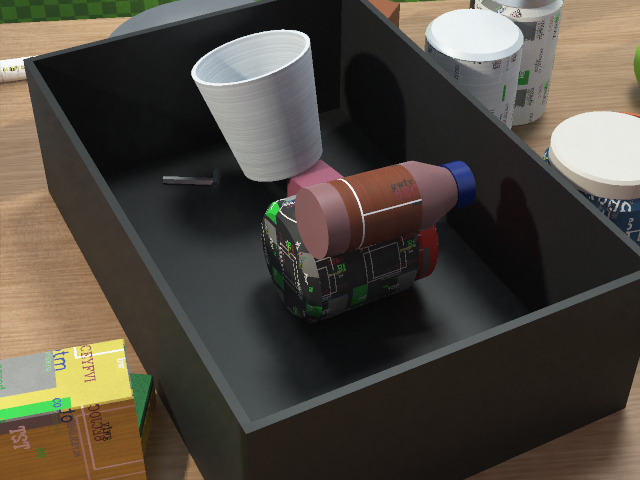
**what is distance of the hex key at 194,180 to the camera
Give it in millimeters. No need to be exact. Leave out the unit.**
877

**what is distance of the cup at 265,104 to the camera
Give it in millimeters. No need to be exact. Leave out the unit.**
793

**what is distance of the bottle at 380,205 to the camera
Give it in millimeters. No need to be exact. Leave out the unit.**
681

**what is distance of the point at 199,446 to the camera
Give it in millimeters. No need to be exact. Leave out the unit.**
655

**what is distance of the point at 313,324 to the camera
Give it in millimeters. No need to be exact. Leave out the unit.**
767

